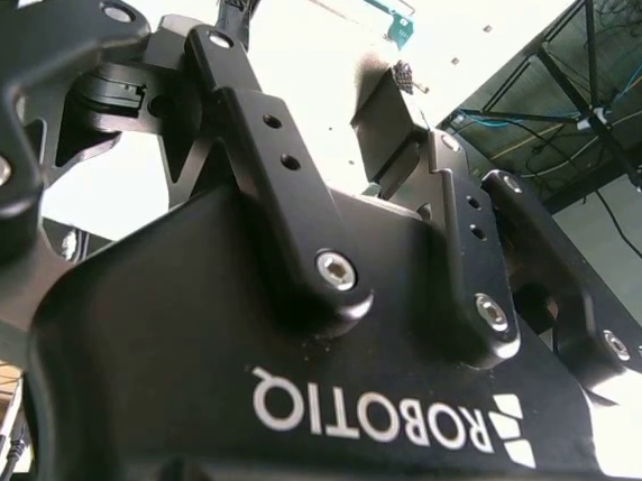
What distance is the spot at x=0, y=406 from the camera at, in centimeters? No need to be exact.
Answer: 145 cm.
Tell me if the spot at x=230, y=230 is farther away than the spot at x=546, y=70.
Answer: No.
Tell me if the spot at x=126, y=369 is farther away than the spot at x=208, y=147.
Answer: No.
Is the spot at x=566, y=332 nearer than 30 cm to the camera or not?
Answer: Yes.
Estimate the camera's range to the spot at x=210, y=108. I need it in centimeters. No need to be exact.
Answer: 10 cm.
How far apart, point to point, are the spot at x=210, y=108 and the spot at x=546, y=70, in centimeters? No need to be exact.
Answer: 159 cm.
